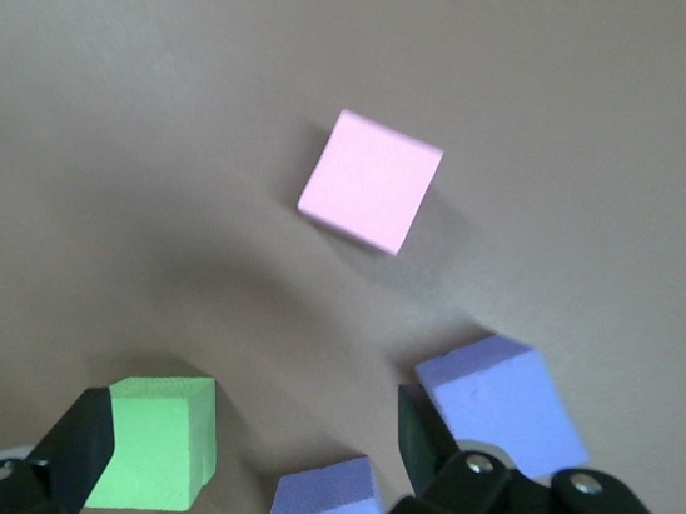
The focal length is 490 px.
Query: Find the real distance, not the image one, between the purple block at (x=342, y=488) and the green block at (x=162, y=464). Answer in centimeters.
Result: 10.0 centimeters
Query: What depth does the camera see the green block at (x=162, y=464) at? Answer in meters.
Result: 0.261 meters
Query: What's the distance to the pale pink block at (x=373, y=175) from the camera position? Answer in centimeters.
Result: 26.2 centimeters
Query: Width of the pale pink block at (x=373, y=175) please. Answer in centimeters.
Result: 5.9 centimeters
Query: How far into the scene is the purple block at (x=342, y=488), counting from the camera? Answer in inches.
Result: 10.6 inches
